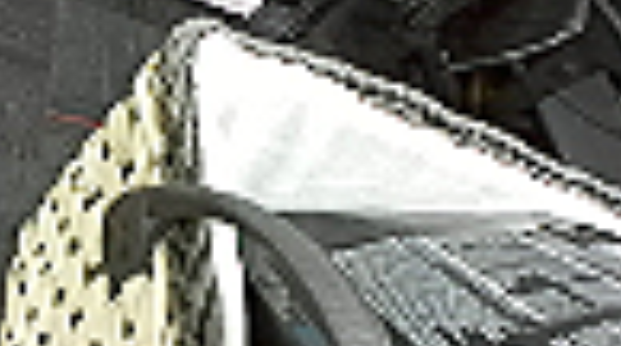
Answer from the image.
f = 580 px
**What is the distance between the camera and point (457, 28)?
[a] 132cm
[b] 255cm
[c] 69cm**
a

**camera to point (16, 48) distance pls
[a] 193cm
[b] 97cm**
b

**Which is nearer to the camera, would you say: point (99, 99) or point (508, 28)?
[a] point (508, 28)
[b] point (99, 99)**
b

**Distance of point (361, 22) from the lens?
[a] 177cm
[b] 329cm**
a

**need distance point (169, 16) to point (540, 92)
[a] 78cm
[b] 47cm
[c] 28cm
[d] 17cm**
a

**How far is point (169, 16) from me, looking through this camera?
[a] 125cm
[b] 84cm**
a

**What distance is there between point (508, 28) and point (361, 22)?
[a] 91cm
[b] 61cm
[c] 135cm
[d] 41cm**
b

